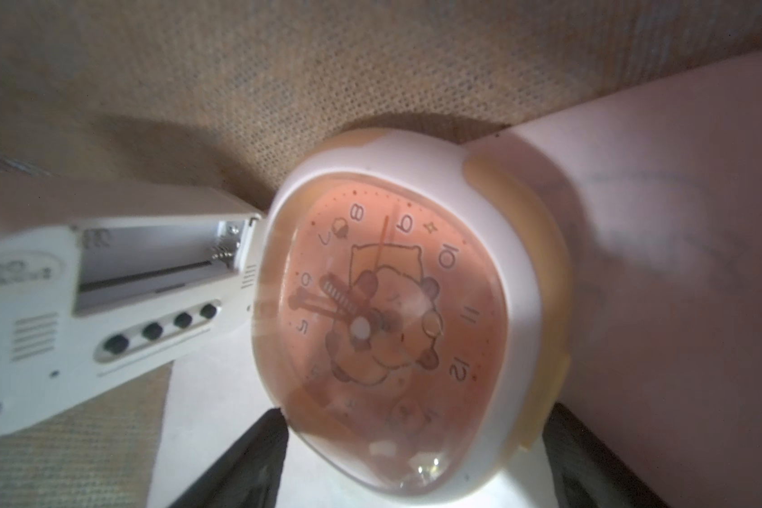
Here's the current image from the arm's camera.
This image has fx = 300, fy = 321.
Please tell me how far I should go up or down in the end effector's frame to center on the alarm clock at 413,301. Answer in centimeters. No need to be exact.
up by 4 cm

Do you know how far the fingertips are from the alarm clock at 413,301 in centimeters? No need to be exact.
4 cm

